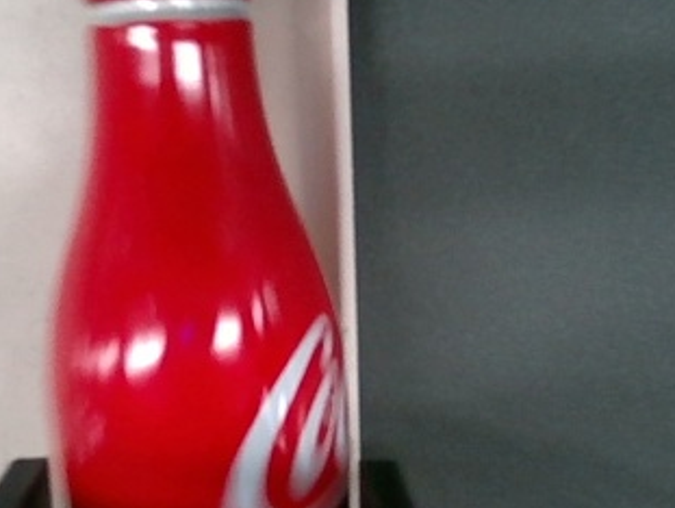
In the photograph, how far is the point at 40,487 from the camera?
0.138m

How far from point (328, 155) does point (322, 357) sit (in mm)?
60

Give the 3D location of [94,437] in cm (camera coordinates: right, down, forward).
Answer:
(-3.6, 2.7, 12.1)

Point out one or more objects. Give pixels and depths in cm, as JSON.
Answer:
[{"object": "bottle", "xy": [196, 318], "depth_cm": 11.7}]

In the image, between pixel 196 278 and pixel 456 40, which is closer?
pixel 196 278

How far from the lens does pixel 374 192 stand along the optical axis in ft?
0.586

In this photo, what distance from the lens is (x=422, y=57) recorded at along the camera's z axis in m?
0.174

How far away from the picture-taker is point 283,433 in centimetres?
12.1

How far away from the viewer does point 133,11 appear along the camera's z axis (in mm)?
117

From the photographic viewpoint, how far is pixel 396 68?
17.4cm

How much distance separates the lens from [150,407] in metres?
0.116

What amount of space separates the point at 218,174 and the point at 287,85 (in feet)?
0.186

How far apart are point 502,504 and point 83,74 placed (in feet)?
0.433

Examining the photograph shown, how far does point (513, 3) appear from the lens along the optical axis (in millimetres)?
174

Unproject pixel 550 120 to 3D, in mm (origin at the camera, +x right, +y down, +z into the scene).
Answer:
(44, -28, 179)

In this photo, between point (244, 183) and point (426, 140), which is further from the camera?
point (426, 140)

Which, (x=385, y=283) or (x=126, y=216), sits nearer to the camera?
(x=126, y=216)
